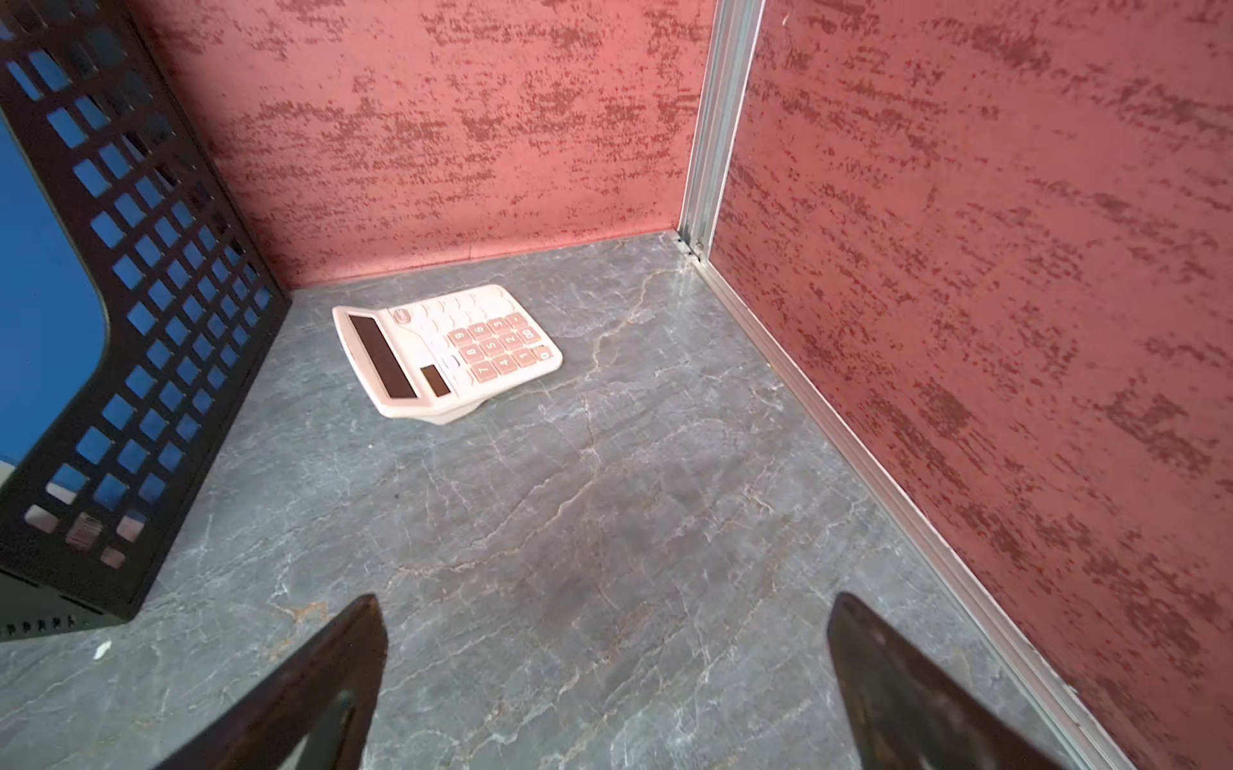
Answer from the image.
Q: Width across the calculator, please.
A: 14.8 cm
